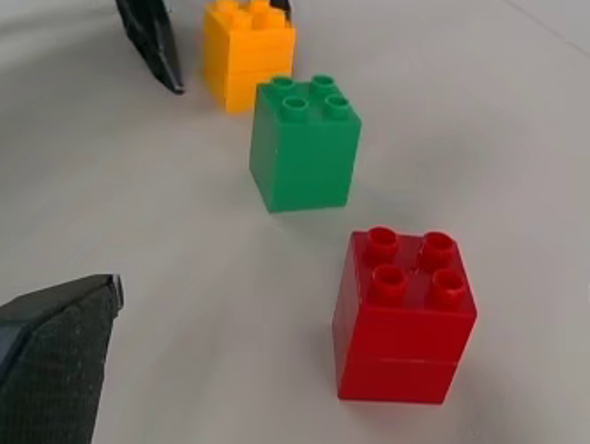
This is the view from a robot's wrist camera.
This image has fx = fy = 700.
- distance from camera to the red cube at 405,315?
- around 17.5 centimetres
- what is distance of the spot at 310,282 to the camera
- around 23.0 centimetres
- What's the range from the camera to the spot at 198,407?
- around 18.6 centimetres
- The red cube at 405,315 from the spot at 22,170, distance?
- around 16.0 centimetres
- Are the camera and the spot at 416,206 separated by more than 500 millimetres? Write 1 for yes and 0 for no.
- 0
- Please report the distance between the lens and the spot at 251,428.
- around 18.2 centimetres
